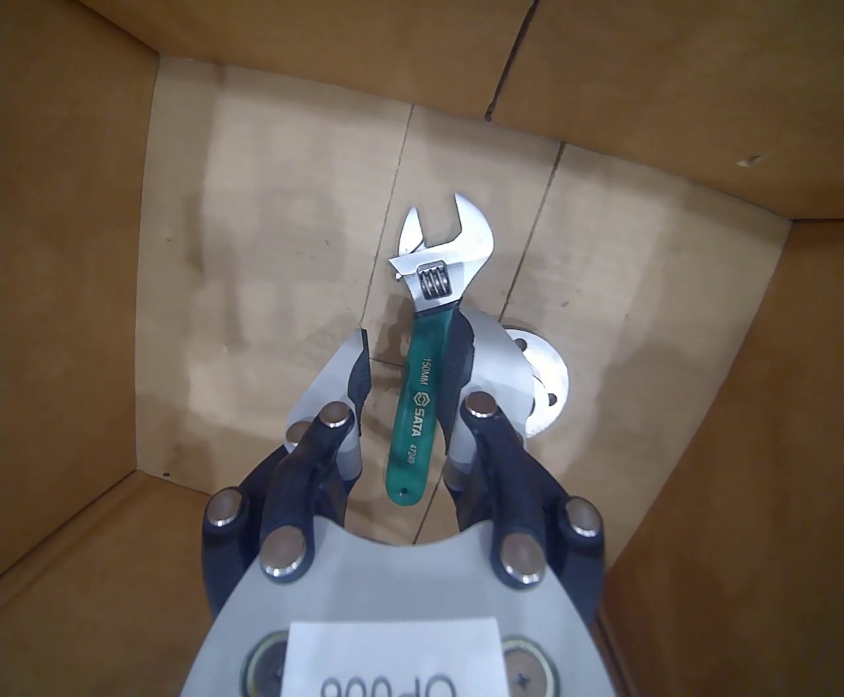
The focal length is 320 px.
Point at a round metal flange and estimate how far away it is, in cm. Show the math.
Pixel: (547, 384)
Opposite edges: (533, 332), (551, 423)
Apparent size = √((551 - 533)² + (423 - 332)²) = 93 px
Real size ≈ 4.3 cm
Depth = focal length × real size / apparent size = 320 × 4.3 / 93 = 14.8 cm
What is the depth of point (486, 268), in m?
0.138
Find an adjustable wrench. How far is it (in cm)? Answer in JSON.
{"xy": [422, 371], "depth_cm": 13.7}
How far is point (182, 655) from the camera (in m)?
0.115
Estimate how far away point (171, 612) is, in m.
0.127
